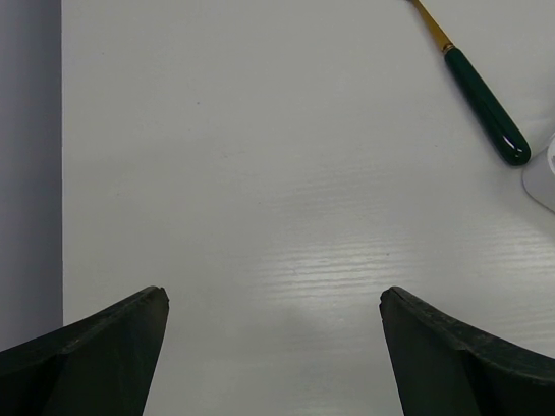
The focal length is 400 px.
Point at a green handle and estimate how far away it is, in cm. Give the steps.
Location: (504, 135)
Edges: (449, 51), (523, 163)
Size in the image = sqrt((523 - 449)^2 + (163 - 51)^2) = 134 px
Physical size: about 8.3 cm
Depth = focal length * physical size / size in the image = 400 * 8.3 / 134 = 24.8 cm
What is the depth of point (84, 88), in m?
0.312
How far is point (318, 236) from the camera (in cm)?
25.7
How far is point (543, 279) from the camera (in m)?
0.224
